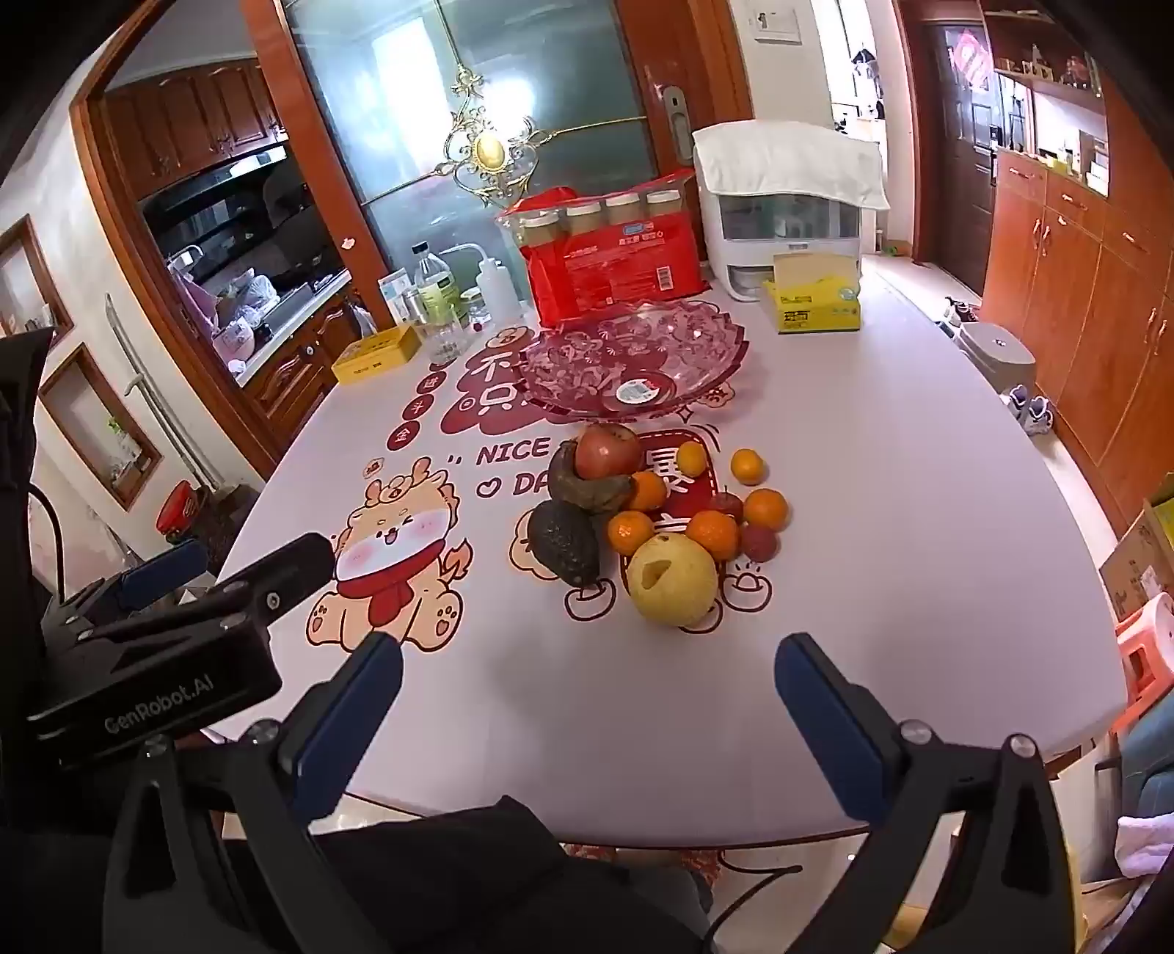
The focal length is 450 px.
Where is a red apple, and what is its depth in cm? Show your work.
Position in the image: (609, 448)
Endpoints: (575, 454), (640, 445)
Apparent span = √((640 - 575)² + (454 - 445)²) = 66 px
Actual span ≈ 6.3 cm
Distance from the camera = focal length · actual span / apparent span = 450 · 6.3 / 66 = 43.0 cm
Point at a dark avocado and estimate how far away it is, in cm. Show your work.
Position in the image: (564, 541)
Endpoints: (552, 500), (575, 587)
Apparent span = √((575 - 552)² + (587 - 500)²) = 90 px
Actual span ≈ 8.0 cm
Distance from the camera = focal length · actual span / apparent span = 450 · 8.0 / 90 = 40.0 cm
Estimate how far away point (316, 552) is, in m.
0.13
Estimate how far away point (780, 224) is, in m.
0.54
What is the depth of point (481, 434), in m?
0.57
